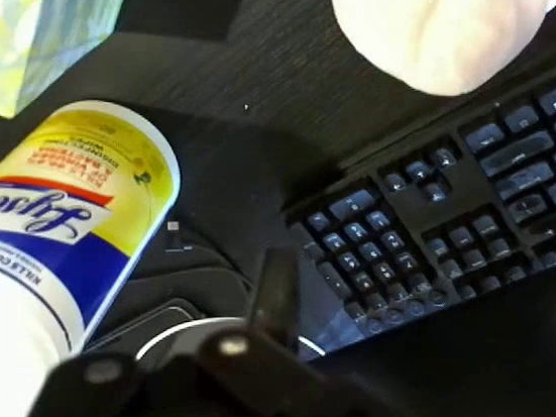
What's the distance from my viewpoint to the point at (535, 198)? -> Approximately 46.4 centimetres
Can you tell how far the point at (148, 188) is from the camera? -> Approximately 51.4 centimetres
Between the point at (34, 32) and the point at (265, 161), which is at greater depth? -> The point at (265, 161)
